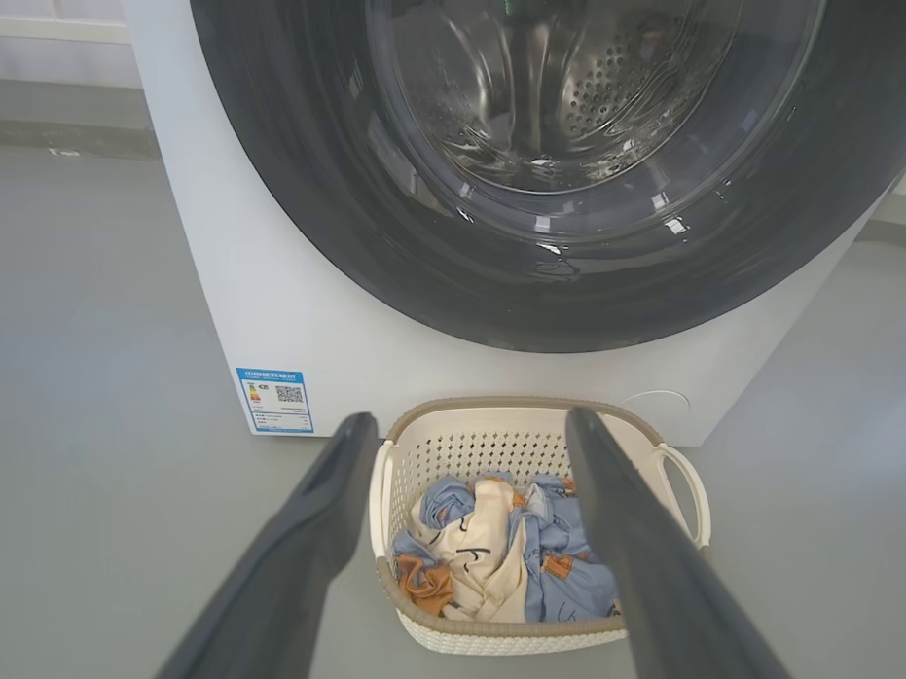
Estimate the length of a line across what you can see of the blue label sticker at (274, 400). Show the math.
Real span ≈ 6.7 cm
Edge pixels: (245, 400), (308, 400)
Span in the image = 308 − 245 = 63 px
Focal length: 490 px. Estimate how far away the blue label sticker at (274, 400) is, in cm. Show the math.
Depth = focal length × real span ÷ span in the image = 490 × 6.7 ÷ 63 = 52.1 cm
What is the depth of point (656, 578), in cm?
7.1
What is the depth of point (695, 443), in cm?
63.5
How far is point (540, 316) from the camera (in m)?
0.414
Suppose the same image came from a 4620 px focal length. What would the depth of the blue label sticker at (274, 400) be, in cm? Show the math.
Depth = focal length × real span ÷ span in the image = 4620 × 6.7 ÷ 63 = 491.3 cm
